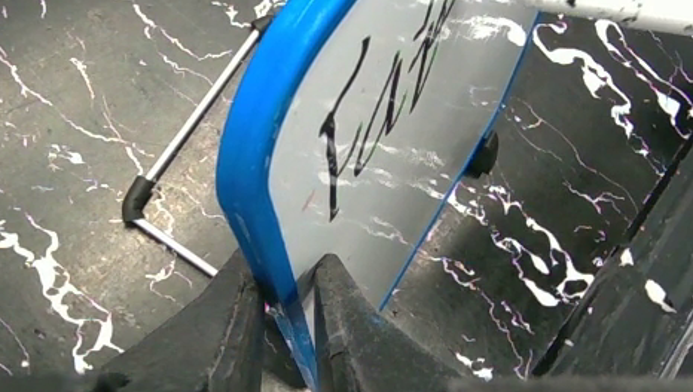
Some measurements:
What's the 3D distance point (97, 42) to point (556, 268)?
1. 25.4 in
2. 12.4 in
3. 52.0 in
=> 2. 12.4 in
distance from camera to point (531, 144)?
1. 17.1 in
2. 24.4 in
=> 1. 17.1 in
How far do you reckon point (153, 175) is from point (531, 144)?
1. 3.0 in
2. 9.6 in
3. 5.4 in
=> 2. 9.6 in
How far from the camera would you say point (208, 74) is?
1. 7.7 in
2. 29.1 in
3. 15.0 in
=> 3. 15.0 in
